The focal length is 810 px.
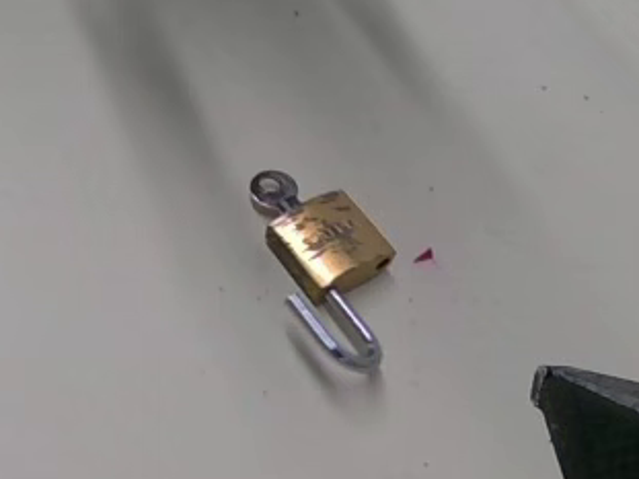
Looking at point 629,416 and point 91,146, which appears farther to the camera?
point 91,146

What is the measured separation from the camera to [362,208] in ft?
0.732

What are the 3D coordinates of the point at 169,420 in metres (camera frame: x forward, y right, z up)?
(0.179, -0.034, -0.041)

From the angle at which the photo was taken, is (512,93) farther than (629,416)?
Yes

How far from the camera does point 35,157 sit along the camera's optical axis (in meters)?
0.214

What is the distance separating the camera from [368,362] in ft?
0.638

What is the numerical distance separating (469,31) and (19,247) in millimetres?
159

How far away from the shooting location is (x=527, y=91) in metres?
0.264

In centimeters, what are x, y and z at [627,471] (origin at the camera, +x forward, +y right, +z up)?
(8.7, 3.1, -2.4)

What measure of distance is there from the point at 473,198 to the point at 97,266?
10.4 centimetres

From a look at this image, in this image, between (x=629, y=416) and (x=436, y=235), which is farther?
(x=436, y=235)

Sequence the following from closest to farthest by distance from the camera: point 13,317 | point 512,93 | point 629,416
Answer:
point 629,416, point 13,317, point 512,93

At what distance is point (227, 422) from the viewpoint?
183mm

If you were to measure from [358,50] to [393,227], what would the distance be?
67mm

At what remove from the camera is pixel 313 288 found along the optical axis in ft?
0.660

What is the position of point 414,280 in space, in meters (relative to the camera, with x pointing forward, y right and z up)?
(0.214, 0.024, -0.011)

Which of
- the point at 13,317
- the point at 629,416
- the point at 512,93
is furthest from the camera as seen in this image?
the point at 512,93

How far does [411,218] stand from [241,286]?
0.051 meters

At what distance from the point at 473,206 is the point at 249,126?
65 millimetres

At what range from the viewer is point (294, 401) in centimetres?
18.9

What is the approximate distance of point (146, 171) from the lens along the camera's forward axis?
0.219 m

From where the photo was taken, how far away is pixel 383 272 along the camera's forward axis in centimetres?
21.3

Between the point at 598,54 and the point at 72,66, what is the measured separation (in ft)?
0.542
